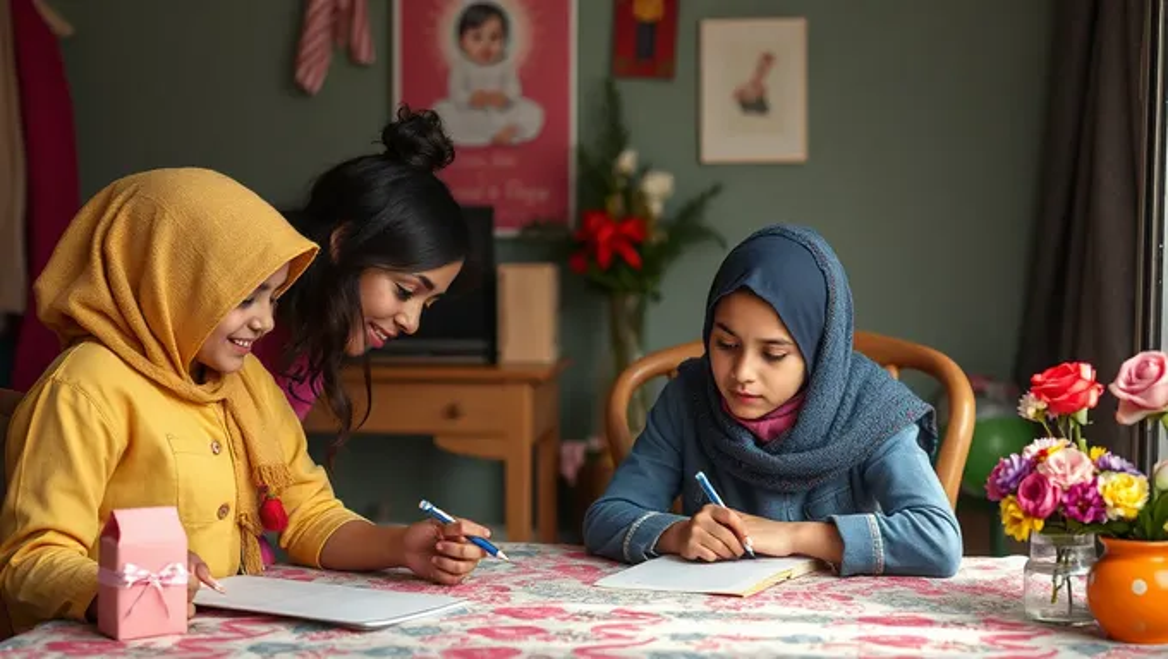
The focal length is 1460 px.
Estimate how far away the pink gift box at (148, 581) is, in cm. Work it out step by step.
Endpoints: (142, 507), (142, 639)
Real size ≈ 12.1 cm
Size in pixels = 639 - 507 = 132 px
Distance from the camera = focal length × real size / size in pixels = 1460 × 12.1 / 132 = 133.8 cm
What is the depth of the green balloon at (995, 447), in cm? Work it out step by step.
Endpoints: (1028, 420), (962, 492)
Real size ≈ 24.8 cm
Size in pixels = √((1028 - 962)² + (492 - 420)²) = 98 px
Distance from the camera = focal length × real size / size in pixels = 1460 × 24.8 / 98 = 369.5 cm
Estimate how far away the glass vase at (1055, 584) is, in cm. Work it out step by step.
Endpoints: (1060, 534), (1060, 623)
Real size ≈ 9.0 cm
Size in pixels = 623 - 534 = 89 px
Distance from the camera = focal length × real size / size in pixels = 1460 × 9.0 / 89 = 147.6 cm
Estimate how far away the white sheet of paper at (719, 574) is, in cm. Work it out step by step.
Endpoints: (604, 577), (798, 577)
Real size ≈ 22.0 cm
Size in pixels = 798 - 604 = 194 px
Distance from the camera = focal length × real size / size in pixels = 1460 × 22.0 / 194 = 165.6 cm
